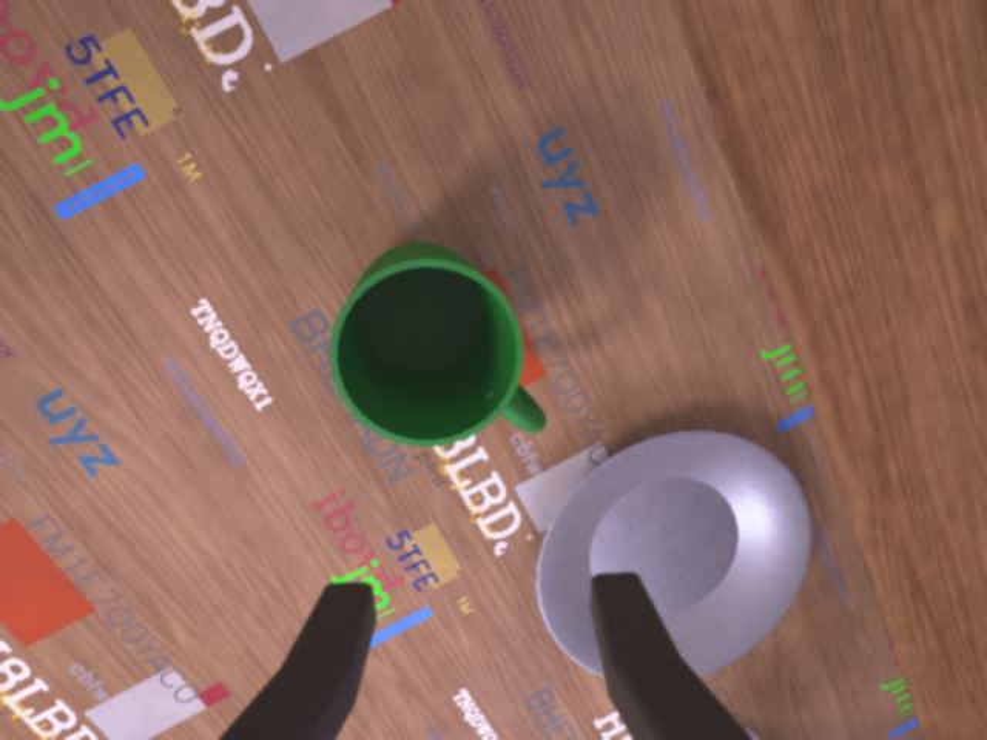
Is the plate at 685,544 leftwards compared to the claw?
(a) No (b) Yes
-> a
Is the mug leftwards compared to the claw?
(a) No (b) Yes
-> b
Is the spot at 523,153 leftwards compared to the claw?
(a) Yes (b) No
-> b
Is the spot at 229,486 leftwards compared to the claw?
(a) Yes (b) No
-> a
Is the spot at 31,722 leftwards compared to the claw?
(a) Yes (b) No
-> a
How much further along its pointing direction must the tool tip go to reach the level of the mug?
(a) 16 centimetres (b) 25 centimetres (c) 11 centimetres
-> b
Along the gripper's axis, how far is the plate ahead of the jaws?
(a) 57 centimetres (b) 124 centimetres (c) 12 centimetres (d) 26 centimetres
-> d
